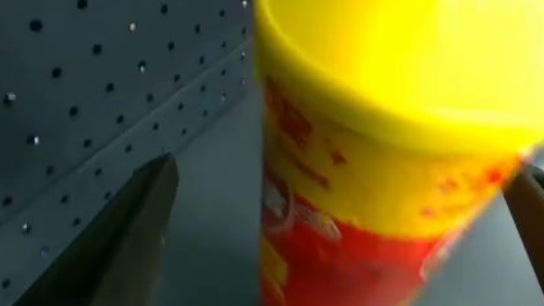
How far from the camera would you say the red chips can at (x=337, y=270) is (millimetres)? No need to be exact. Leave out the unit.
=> 112
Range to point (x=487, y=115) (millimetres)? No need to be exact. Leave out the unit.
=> 68
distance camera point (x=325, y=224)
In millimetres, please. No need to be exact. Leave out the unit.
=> 99
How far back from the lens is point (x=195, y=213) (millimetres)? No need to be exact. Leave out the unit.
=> 285
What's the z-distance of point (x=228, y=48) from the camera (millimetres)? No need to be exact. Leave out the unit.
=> 319
